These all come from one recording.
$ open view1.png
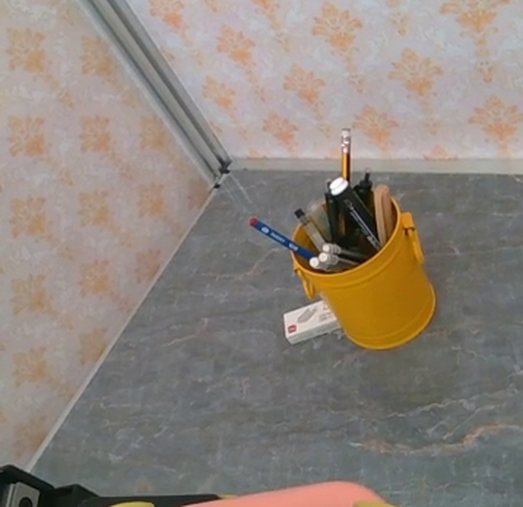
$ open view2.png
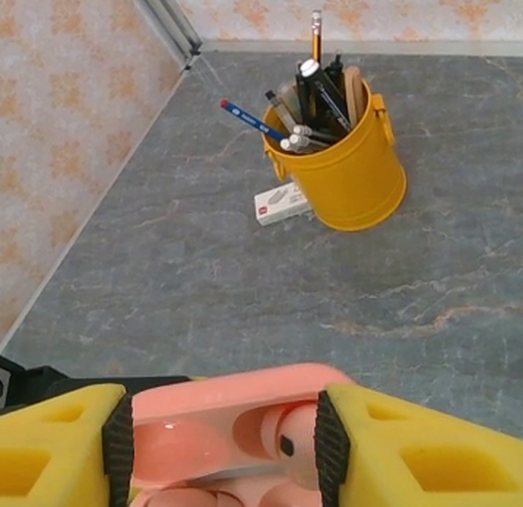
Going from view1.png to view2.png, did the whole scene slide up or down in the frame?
up
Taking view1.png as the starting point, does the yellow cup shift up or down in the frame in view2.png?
up
